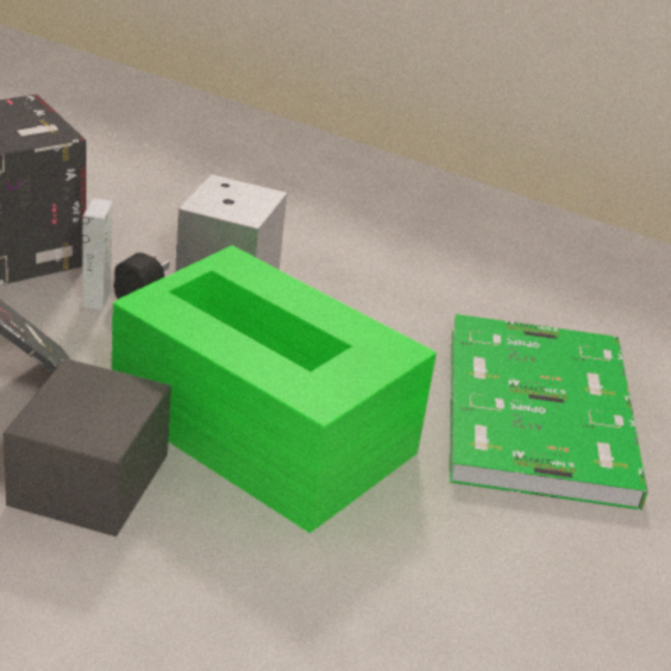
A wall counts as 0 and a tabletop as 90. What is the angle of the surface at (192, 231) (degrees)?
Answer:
0°
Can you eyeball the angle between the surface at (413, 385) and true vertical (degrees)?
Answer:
0°
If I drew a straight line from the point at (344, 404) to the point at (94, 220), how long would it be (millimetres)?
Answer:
258 millimetres
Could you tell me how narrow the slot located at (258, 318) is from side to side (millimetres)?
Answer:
40 millimetres
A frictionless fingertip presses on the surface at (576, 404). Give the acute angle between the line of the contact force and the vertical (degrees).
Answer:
0°
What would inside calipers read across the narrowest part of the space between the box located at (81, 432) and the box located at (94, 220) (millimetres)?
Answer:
138 millimetres
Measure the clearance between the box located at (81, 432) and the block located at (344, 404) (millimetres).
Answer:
10 millimetres
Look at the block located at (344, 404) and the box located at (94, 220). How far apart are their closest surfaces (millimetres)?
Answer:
85 millimetres
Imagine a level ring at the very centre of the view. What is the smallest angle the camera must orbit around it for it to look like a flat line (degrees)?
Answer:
33°
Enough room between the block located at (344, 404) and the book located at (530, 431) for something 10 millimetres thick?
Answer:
yep
